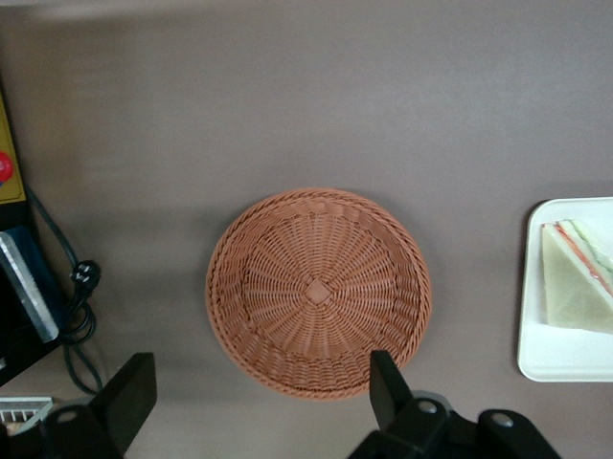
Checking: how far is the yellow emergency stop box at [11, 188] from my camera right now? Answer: 510 mm
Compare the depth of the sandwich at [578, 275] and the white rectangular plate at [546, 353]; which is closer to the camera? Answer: the sandwich
